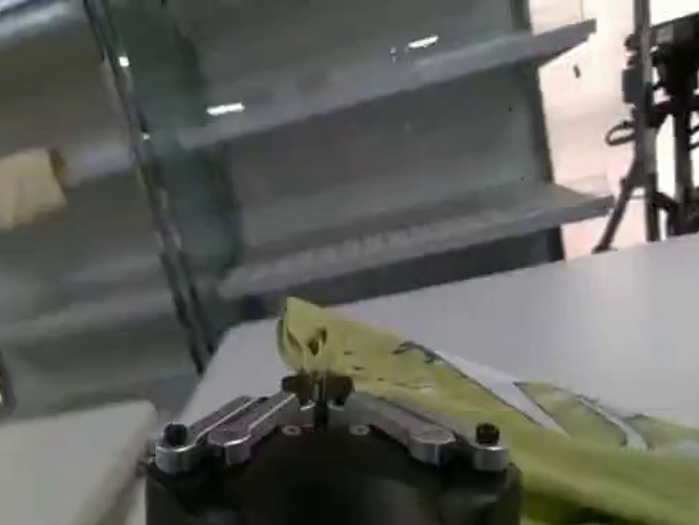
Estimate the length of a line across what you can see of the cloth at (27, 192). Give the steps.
Real size ≈ 16.1 cm
Endpoints: (13, 154), (37, 218)
Apparent size = √((37 - 13)² + (218 - 154)²) = 68 px
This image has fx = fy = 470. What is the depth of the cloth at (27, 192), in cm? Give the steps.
Depth = focal length × real size / apparent size = 470 × 16.1 / 68 = 111.3 cm
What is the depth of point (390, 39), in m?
1.33
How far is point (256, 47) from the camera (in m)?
1.37
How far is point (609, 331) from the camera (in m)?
0.41
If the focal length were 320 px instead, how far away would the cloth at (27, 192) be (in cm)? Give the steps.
Depth = focal length × real size / apparent size = 320 × 16.1 / 68 = 75.8 cm
